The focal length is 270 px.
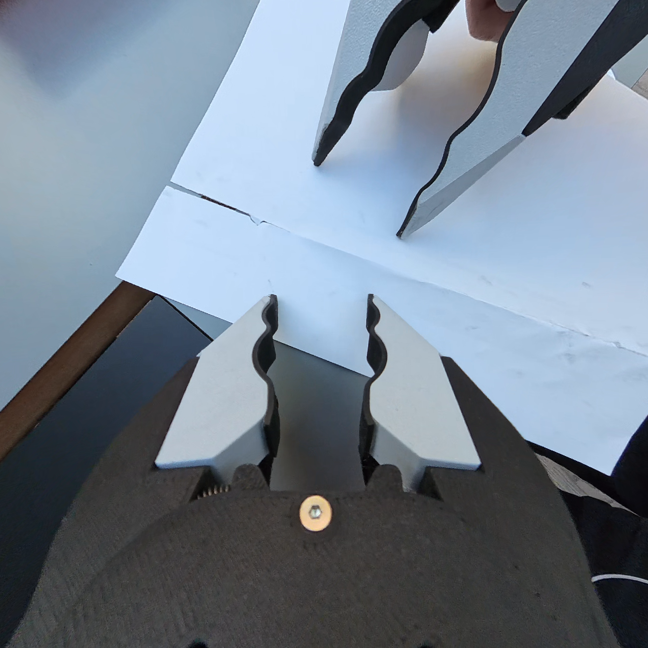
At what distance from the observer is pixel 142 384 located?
0.492ft

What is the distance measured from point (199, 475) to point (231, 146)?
0.587 ft

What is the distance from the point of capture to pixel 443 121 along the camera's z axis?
16.8cm

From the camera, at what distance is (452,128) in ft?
0.550

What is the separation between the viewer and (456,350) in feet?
0.500

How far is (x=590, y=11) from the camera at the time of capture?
0.280 ft

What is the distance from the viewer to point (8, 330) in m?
0.153

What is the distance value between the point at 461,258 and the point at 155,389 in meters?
0.189

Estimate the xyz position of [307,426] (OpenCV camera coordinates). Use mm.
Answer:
(-9, 56, 148)

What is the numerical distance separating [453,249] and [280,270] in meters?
0.102

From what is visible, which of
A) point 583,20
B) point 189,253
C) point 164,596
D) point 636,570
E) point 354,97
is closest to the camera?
point 164,596

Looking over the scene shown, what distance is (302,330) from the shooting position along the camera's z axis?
15.4cm

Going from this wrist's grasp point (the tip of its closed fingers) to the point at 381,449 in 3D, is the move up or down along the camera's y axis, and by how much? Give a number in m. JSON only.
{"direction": "down", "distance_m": 0.047}

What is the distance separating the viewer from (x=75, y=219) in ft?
0.525

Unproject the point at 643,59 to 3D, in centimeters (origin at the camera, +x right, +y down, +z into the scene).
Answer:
(21.0, -17.3, 17.8)

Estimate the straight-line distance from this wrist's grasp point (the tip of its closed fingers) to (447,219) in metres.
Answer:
0.088

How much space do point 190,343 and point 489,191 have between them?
19.7 centimetres

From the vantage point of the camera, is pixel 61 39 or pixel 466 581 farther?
pixel 61 39

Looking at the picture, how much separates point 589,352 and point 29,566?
319 mm

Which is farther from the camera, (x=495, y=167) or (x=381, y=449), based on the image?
(x=495, y=167)

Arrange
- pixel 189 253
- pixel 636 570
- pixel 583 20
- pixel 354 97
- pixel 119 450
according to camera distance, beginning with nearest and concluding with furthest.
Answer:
1. pixel 119 450
2. pixel 583 20
3. pixel 354 97
4. pixel 189 253
5. pixel 636 570

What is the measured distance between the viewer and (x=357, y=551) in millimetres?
45

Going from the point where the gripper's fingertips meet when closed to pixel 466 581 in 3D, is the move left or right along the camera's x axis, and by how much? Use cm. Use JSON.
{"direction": "right", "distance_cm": 2.3}

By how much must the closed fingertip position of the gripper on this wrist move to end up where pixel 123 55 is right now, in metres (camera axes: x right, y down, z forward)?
(-0.126, -0.155, 0.019)

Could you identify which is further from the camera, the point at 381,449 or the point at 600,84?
the point at 600,84

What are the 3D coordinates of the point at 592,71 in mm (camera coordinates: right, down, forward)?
(89, -84, 90)

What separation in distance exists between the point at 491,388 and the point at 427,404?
0.325 feet
